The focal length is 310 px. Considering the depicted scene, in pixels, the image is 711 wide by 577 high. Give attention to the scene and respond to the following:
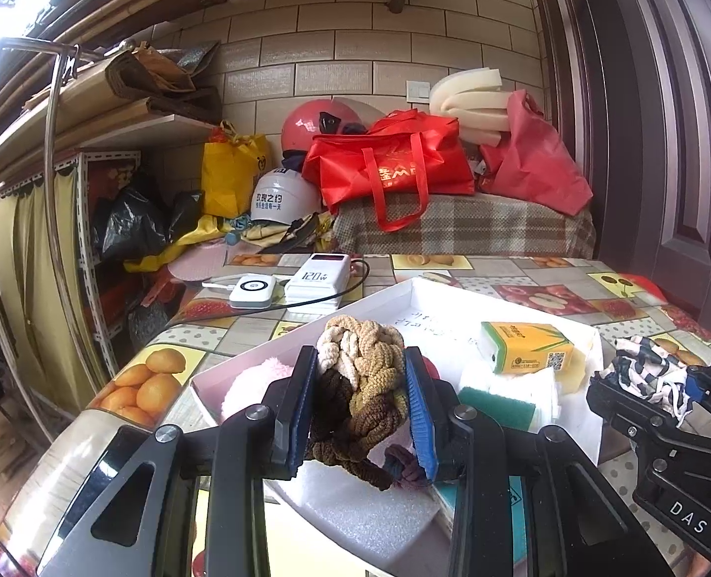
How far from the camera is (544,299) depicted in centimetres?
41.5

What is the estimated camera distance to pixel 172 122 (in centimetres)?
56.2

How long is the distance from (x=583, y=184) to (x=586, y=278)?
0.980 ft

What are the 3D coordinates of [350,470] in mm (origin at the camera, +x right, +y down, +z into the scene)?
(-2, 64, 94)

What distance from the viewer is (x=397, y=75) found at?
2.822ft

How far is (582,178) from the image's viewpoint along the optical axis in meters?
0.599

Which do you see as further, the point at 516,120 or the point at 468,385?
the point at 516,120

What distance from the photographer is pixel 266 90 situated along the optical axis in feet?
2.893

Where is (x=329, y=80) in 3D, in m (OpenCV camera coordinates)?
(-0.092, -0.714, 0.871)

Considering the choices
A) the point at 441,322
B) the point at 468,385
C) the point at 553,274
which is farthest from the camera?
the point at 553,274

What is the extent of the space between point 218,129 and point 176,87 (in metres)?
0.242

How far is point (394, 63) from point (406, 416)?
111.7 cm

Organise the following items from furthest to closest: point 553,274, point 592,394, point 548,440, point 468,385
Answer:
point 553,274 > point 468,385 > point 592,394 > point 548,440

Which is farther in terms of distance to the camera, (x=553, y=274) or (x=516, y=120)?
(x=516, y=120)

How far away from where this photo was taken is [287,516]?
0.137 m

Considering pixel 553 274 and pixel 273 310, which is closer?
pixel 273 310

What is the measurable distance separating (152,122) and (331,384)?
0.760 m

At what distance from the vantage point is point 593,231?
653mm

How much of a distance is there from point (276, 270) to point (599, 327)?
52.0cm

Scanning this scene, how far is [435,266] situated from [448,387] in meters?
0.494

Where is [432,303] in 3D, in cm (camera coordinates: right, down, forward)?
(9.6, 1.8, 37.3)

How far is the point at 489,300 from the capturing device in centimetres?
32.1

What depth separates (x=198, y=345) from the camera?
29.5 centimetres
